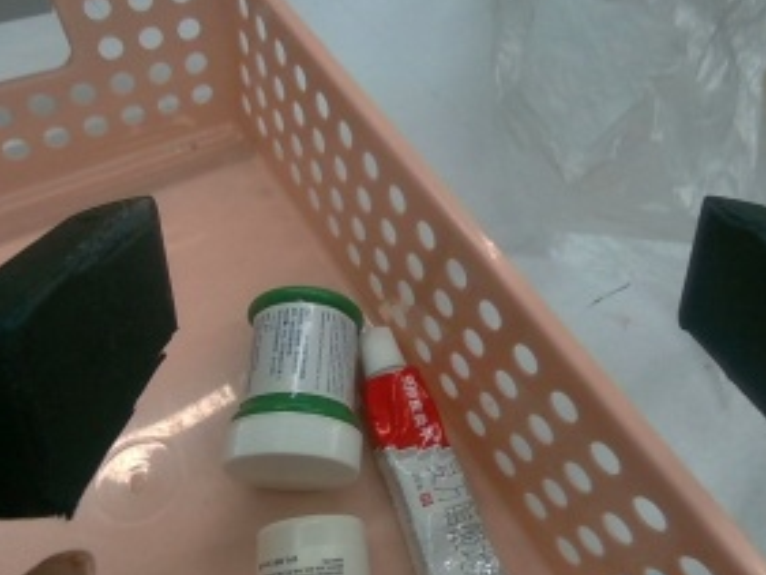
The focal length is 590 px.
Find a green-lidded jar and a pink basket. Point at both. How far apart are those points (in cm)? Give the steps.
Green-lidded jar: pixel (295, 429), depth ≈ 16.3 cm
Pink basket: pixel (200, 110), depth ≈ 25.9 cm
Gap across the image ≈ 12.7 cm
Depth gap = 25.9 − 16.3 = 9.6 cm
Distance = √(gap across the image² + depth gap²) = √(12.7² + 9.6²) = 15.9 cm
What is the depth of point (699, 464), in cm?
21.5
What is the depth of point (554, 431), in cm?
15.4
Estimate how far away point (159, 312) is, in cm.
9.1
